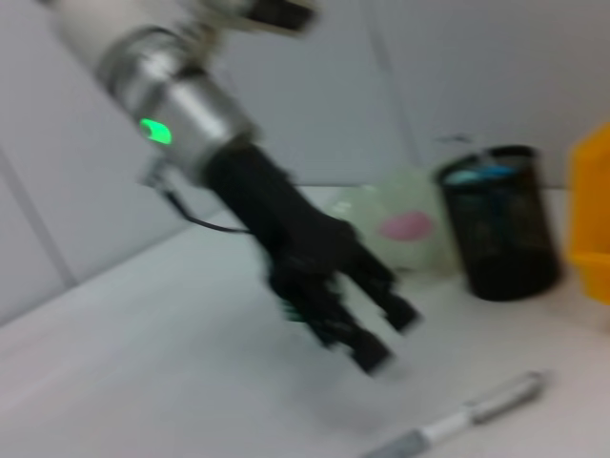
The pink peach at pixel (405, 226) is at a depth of 22.1in.
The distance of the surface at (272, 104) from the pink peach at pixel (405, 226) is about 20.0in.
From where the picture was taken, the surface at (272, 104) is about 39.2in away.
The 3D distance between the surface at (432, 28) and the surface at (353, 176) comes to 11.8in.
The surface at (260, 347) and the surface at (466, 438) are 9.4in apart.
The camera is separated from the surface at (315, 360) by 19.2in.
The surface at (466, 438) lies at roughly 13.8in from the camera.
